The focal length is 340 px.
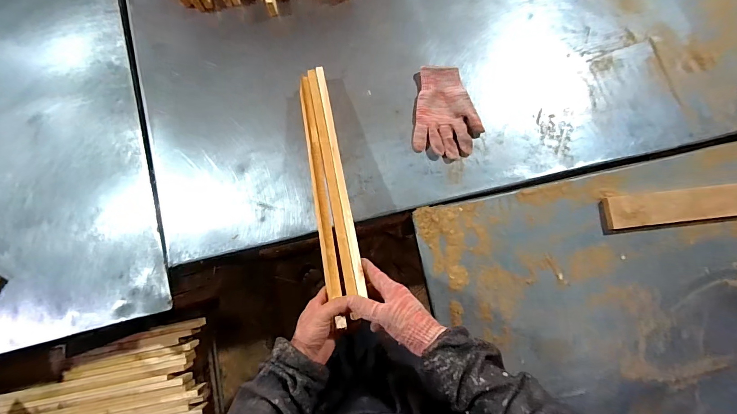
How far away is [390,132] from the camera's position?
73.0 centimetres

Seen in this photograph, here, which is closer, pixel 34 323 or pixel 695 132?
pixel 34 323

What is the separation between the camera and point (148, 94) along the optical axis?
2.403 ft

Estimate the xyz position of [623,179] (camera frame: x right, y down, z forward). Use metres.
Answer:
(0.574, -0.062, 0.764)

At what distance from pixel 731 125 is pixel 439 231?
2.224 feet

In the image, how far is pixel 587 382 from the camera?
0.705 metres

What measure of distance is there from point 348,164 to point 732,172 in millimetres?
890

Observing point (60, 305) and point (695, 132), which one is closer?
point (60, 305)

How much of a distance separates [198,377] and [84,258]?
778mm

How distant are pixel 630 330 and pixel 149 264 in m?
0.996

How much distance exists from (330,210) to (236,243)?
0.784 feet

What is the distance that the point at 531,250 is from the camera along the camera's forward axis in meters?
0.716

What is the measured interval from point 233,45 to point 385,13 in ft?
1.153

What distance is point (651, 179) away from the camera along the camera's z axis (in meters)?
0.789

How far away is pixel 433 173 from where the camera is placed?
2.355 ft

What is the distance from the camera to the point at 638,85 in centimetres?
76.1

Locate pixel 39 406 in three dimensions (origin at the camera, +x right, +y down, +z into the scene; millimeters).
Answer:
(-794, 481, 820)

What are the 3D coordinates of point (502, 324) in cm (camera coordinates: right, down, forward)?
(27.5, 24.1, 69.6)

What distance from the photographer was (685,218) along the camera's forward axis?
70.8 centimetres

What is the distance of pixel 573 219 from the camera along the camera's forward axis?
72.0 centimetres
